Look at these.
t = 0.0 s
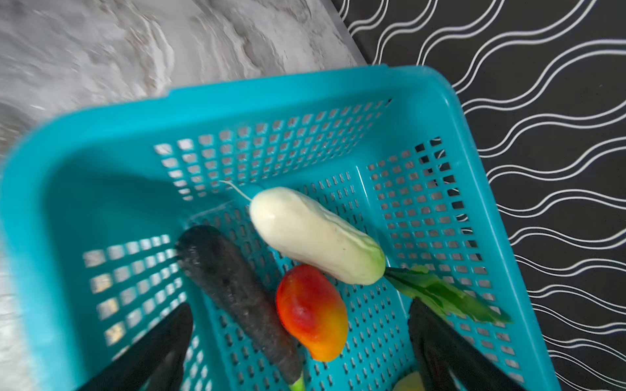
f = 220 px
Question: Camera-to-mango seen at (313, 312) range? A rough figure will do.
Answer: roughly 166mm

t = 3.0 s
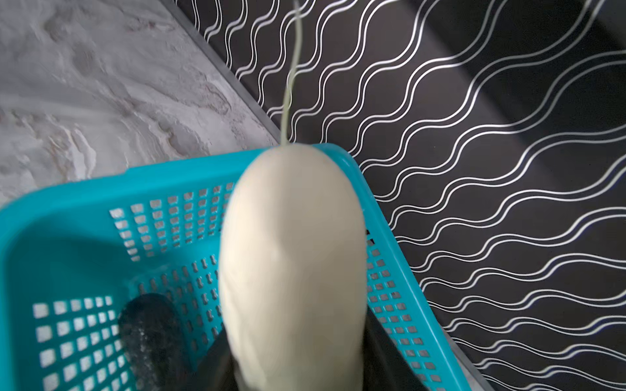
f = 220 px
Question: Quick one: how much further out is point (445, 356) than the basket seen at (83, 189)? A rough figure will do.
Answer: roughly 96mm

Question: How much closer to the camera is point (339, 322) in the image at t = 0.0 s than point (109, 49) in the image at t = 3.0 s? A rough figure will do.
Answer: 75mm

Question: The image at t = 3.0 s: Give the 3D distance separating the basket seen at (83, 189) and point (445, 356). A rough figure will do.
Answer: roughly 302mm

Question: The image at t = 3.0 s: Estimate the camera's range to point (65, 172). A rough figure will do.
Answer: roughly 192mm

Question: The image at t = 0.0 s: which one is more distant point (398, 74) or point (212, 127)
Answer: point (398, 74)

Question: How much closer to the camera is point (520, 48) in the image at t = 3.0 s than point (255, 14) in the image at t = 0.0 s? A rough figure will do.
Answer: 39mm

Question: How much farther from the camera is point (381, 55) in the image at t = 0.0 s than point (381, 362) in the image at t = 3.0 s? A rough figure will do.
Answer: 238mm

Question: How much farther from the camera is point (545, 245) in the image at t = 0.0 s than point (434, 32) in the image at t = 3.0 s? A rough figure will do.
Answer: 69mm

